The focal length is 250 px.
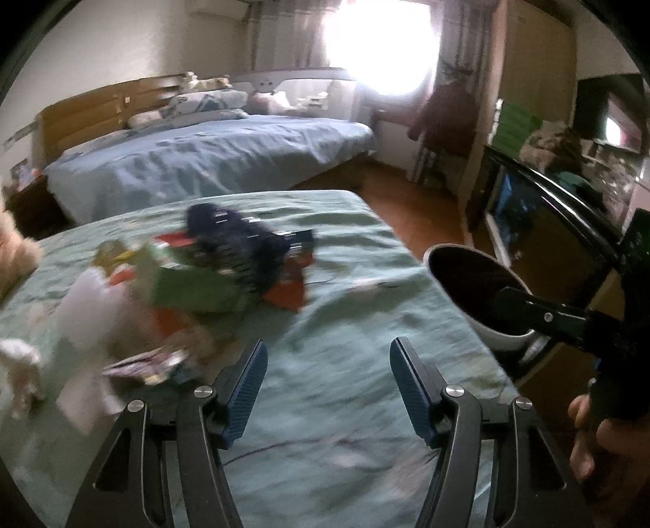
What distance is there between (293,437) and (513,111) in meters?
1.775

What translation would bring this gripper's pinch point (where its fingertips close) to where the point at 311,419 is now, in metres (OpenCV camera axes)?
(-0.011, 0.055, 0.011)

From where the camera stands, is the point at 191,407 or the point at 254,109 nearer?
the point at 191,407

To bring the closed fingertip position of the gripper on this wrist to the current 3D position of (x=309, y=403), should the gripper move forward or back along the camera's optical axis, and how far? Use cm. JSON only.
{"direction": "forward", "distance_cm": 2.0}

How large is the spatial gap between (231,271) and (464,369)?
0.202 m

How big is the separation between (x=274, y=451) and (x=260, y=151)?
29.21 inches

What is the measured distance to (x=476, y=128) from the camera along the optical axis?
59.11 inches

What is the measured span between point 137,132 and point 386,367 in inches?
93.77

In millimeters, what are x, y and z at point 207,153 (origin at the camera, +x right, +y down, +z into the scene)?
(-301, -309, 511)

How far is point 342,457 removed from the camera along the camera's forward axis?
4.85 inches

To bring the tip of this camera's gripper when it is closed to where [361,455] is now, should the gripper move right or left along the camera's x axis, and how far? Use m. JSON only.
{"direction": "right", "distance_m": 0.020}

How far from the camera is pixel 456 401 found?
0.065 m

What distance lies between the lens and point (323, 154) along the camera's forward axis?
1013 millimetres

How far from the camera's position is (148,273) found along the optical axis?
5.54 inches

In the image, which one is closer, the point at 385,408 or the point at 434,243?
the point at 385,408

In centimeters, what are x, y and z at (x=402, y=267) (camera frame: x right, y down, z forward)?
(8.2, -1.2, 27.4)

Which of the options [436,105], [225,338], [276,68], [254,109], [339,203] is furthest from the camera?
[276,68]

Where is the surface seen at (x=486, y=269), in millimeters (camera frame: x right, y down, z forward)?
(279, -17, 385)

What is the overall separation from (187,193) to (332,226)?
0.356 meters

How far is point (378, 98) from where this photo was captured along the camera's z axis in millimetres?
2046

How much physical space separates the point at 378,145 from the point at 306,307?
8.613 ft

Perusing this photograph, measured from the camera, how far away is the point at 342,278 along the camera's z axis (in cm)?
24.8

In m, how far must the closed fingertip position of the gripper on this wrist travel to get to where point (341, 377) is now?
0.052

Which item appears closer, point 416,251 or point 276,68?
point 416,251

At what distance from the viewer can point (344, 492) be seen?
0.105 meters

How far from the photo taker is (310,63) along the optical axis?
6.303ft

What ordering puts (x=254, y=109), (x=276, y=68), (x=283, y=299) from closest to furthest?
(x=283, y=299)
(x=254, y=109)
(x=276, y=68)
